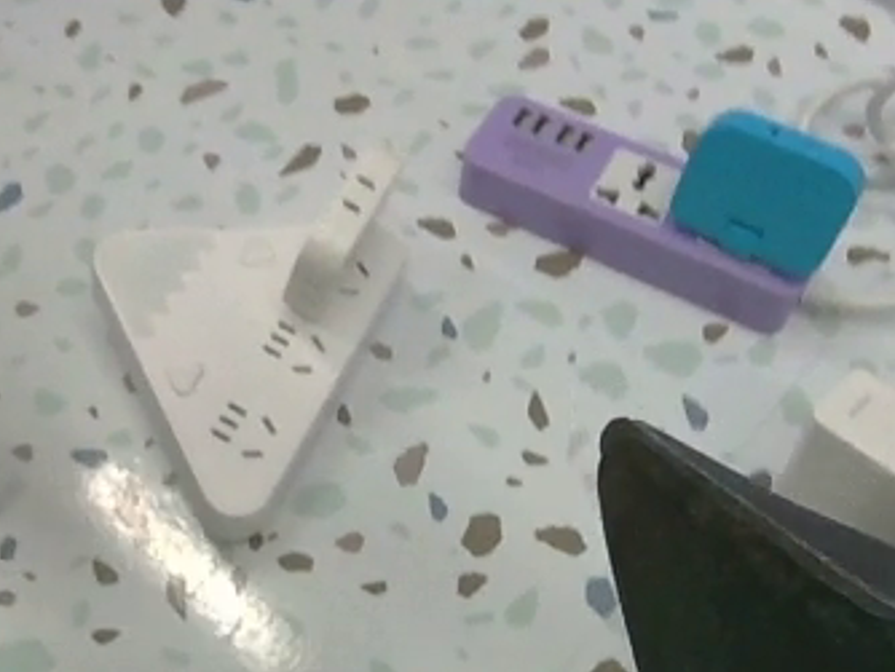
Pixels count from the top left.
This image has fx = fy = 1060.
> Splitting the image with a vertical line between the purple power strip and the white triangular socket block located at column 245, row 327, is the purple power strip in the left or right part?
right
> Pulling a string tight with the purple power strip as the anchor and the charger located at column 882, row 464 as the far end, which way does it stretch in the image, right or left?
right
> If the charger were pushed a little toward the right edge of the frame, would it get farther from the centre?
yes
